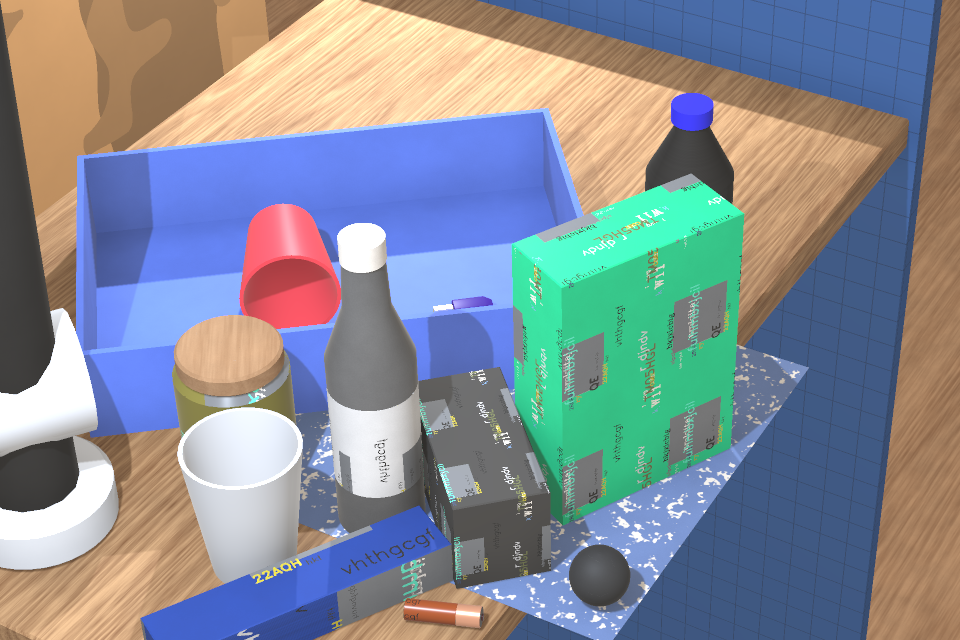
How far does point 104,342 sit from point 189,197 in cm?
16.7

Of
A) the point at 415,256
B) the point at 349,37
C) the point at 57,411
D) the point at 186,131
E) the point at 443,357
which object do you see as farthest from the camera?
the point at 349,37

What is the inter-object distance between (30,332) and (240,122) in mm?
571

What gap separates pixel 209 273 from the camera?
5.490ft

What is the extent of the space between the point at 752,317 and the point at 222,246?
42.7cm

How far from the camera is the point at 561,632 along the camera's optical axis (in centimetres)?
247.4

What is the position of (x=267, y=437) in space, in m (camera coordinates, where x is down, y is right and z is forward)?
(0.077, -0.140, 1.394)

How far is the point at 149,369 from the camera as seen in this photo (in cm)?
149.4

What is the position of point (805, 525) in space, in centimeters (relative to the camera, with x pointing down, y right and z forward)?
(21.0, 33.3, 216.6)

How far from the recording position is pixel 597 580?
1349mm

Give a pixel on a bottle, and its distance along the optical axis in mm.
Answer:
[372, 390], 1348 mm

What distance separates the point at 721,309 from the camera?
4.622 ft

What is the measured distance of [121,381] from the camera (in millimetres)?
1496

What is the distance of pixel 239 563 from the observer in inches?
54.22

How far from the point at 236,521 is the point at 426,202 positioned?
1.541 feet

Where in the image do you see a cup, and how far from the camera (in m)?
(248, 512), 1.342 m

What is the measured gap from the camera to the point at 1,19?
1176mm

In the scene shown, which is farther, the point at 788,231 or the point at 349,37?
the point at 349,37

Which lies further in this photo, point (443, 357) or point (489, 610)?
point (443, 357)
